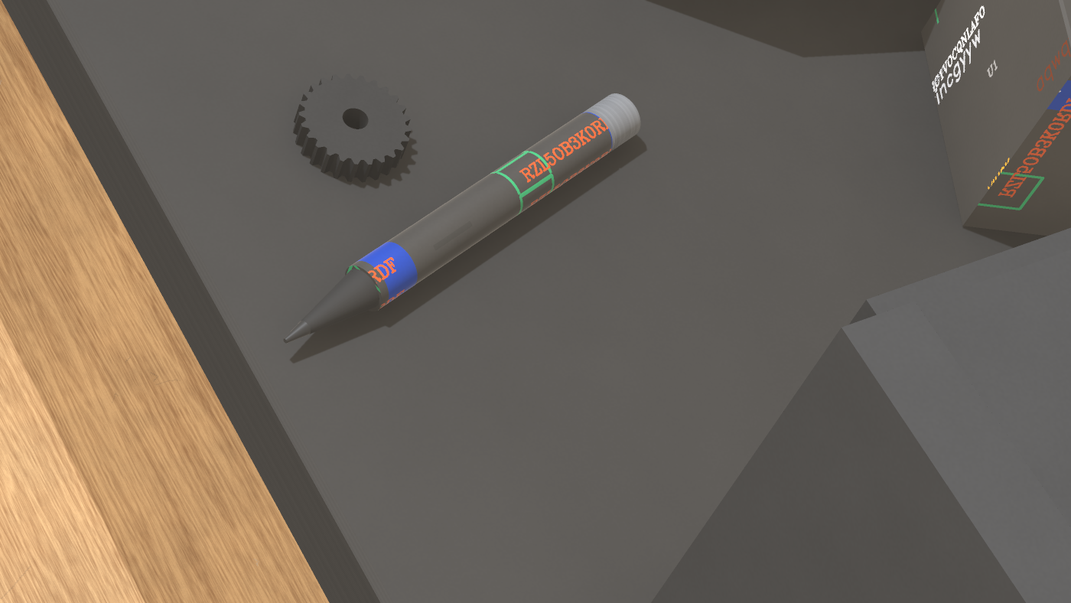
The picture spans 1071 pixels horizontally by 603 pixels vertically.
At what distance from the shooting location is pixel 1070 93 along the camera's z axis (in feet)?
2.09

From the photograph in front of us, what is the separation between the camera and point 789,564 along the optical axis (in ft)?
1.43

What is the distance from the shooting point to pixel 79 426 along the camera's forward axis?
1.35 metres

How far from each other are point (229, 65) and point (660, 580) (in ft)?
0.59

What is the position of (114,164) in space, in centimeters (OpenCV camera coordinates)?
(-11.0, -3.6, 63.1)

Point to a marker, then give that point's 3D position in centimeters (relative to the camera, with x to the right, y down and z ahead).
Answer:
(474, 213), at (-1.6, -2.3, 62.1)

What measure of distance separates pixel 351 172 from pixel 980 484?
0.893 feet

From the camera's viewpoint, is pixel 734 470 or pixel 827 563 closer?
pixel 827 563

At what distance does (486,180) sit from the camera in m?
0.63

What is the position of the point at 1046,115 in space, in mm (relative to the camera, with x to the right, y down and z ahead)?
(137, -50, 644)

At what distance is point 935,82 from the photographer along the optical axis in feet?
2.33

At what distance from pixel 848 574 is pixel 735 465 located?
194mm

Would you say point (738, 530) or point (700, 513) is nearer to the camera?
point (738, 530)

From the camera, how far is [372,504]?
0.58 meters

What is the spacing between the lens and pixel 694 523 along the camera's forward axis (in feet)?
1.97

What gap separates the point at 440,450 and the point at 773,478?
173mm

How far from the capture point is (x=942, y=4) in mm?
712

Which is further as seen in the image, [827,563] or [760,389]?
[760,389]
